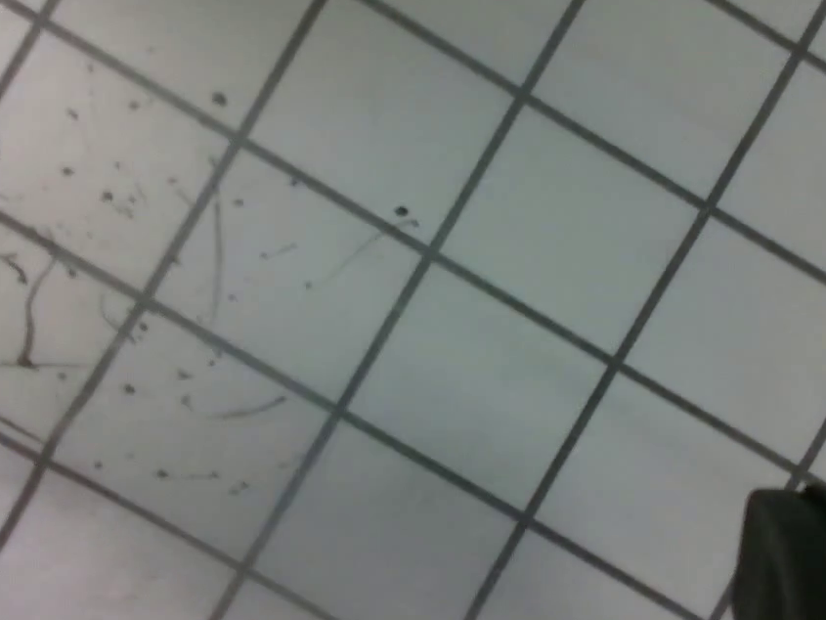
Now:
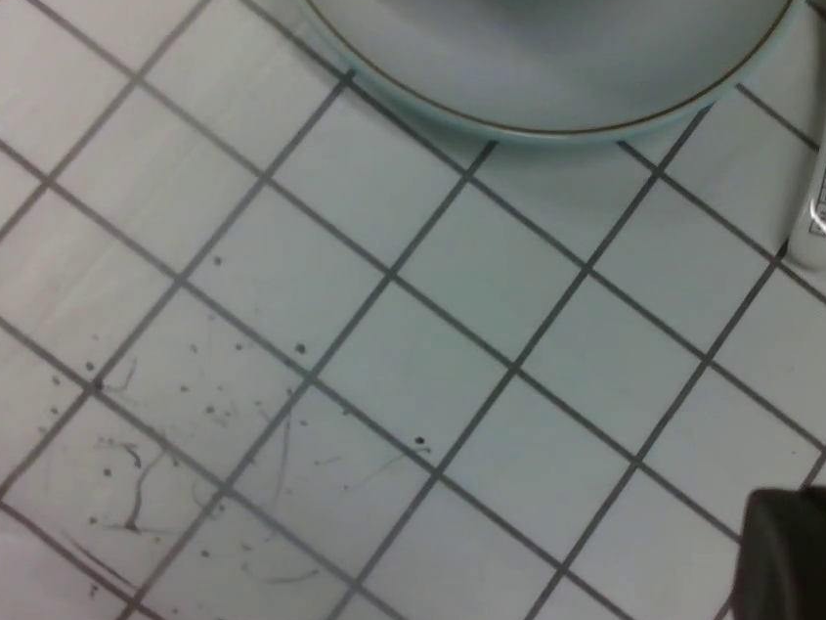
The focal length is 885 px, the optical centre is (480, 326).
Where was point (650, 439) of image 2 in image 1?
[724, 177]
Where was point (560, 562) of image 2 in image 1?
[611, 355]
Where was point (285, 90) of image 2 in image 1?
out of view
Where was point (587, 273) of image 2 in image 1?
out of view
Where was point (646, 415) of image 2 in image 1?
[716, 141]
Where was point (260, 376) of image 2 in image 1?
[169, 142]
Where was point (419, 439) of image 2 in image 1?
[401, 210]
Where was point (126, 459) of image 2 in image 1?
[6, 273]
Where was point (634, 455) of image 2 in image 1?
[704, 199]
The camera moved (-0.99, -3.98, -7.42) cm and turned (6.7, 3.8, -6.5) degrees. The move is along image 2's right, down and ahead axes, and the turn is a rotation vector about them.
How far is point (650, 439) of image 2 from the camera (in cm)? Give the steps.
Same point in image 1: (724, 177)
Lens distortion: small
With the camera's turn undone = (724, 177) rotated by (-6.7, -3.8, 6.5) degrees = (669, 308)
Disparity in y = 308 − 439 = -131 px
Pixels from centre = 308 − 326 = -18 px
Depth = (focal length × move down − pixels from centre × move ahead) ÷ disparity = (885 × (-3.98) − (-18) × (-7.42)) ÷ (-131) = (-3522.3 − 133.56) ÷ (-131) = -3655.86 ÷ (-131) = 27.9 cm
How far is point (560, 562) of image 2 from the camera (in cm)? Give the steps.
Same point in image 1: (611, 355)
Lens distortion: small
With the camera's turn undone = (611, 355) rotated by (-6.7, -3.8, 6.5) degrees = (543, 470)
Disparity in y = 470 − 562 = -92 px
Pixels from centre = 470 − 326 = 144 px
Depth = (focal length × move down − pixels from centre × move ahead) ÷ disparity = (885 × (-3.98) − 144 × (-7.42)) ÷ (-92) = (-3522.3 − (-1068.48)) ÷ (-92) = -2453.82 ÷ (-92) = 26.7 cm
